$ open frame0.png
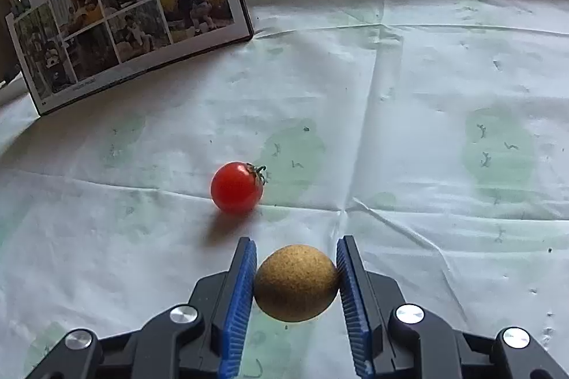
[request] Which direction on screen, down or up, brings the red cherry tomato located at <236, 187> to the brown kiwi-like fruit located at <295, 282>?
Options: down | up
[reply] down
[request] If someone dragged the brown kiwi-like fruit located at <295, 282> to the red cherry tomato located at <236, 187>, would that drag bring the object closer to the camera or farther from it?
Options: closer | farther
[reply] farther
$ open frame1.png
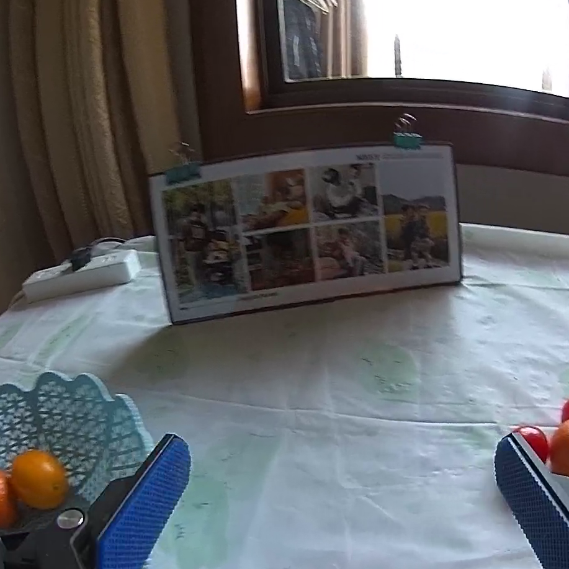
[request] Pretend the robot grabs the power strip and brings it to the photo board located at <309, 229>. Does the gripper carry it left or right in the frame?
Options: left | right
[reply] right
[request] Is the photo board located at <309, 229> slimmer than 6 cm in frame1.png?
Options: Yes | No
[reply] No
